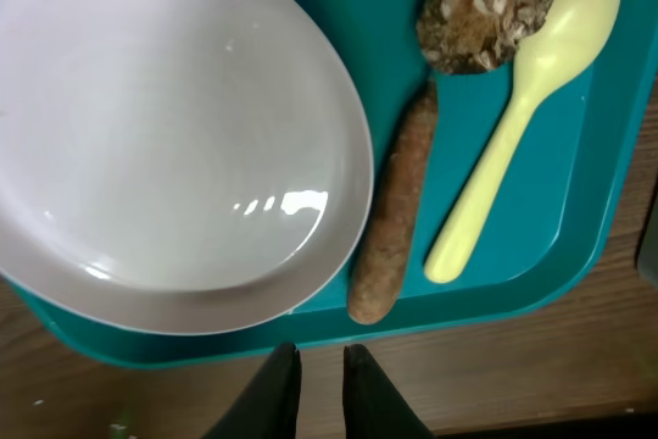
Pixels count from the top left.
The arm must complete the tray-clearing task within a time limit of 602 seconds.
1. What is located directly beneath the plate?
The plate is on a teal tray.
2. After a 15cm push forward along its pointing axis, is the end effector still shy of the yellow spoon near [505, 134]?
no
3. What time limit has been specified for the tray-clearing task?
602 seconds.
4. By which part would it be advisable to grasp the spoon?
By its handle.
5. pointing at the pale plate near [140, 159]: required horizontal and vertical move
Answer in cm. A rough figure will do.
8cm to the left, then 2cm up
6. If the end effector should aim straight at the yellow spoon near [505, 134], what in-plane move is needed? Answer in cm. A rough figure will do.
8cm to the right, then 3cm up
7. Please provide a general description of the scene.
A teal tray rests on a brown wooden surface and holds a pale plate, a brown sausage-shaped item, a pale yellow spoon and a mottled brown item. Two dark gripper fingers are visible at the lower edge of the view.
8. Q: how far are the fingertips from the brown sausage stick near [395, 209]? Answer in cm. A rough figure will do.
10cm
